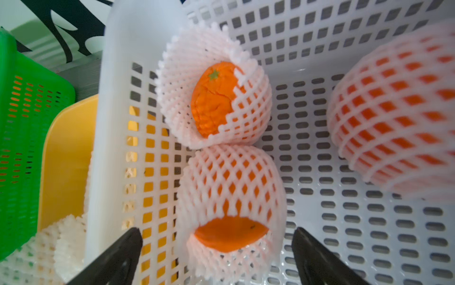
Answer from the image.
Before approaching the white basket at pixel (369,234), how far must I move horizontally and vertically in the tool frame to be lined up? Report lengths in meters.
Move 0.118 meters right and 0.028 meters down.
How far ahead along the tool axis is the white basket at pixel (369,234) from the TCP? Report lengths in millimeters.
21 millimeters or so.
